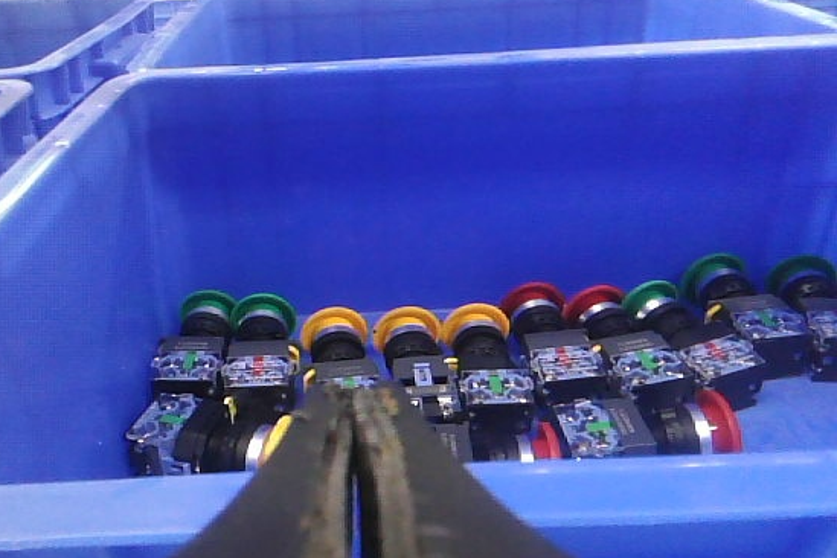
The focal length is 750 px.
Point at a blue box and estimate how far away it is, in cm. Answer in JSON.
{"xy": [615, 6], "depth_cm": 67.5}
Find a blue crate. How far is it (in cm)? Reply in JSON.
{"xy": [442, 182], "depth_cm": 42.8}
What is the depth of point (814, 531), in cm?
15.2
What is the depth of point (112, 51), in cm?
53.6
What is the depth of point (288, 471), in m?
0.09
